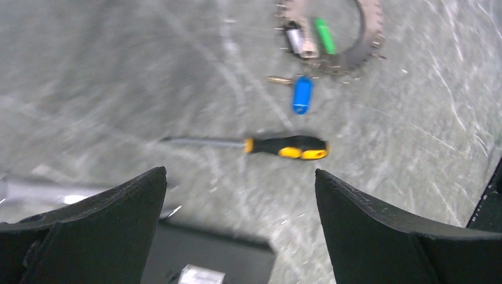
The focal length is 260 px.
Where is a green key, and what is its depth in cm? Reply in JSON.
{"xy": [321, 26], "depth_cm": 32.2}
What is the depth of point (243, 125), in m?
0.32
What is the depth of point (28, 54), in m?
0.28
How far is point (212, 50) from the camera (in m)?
0.31
